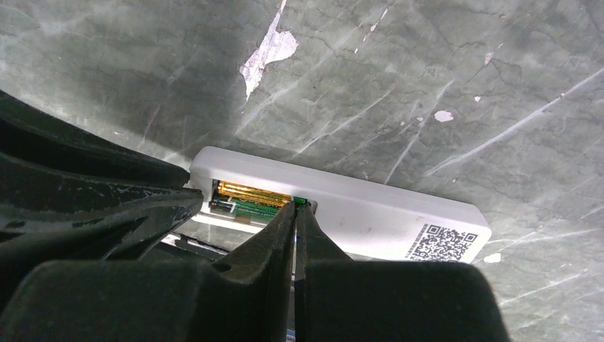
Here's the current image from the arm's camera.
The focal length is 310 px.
Query: From the camera, how far is point 287,195?
Result: 14.6 cm.
Query: From the camera, how far is point 384,217?
Result: 14.7 cm.
Query: From the camera, how far is point 560,145?
Result: 14.5 cm.
Query: From the camera, how far is point 40,80?
Result: 14.0 cm.
Query: From the camera, how far is point 132,314?
Result: 3.0 cm.
Query: From the camera, how far is point 587,300?
Result: 20.7 cm.
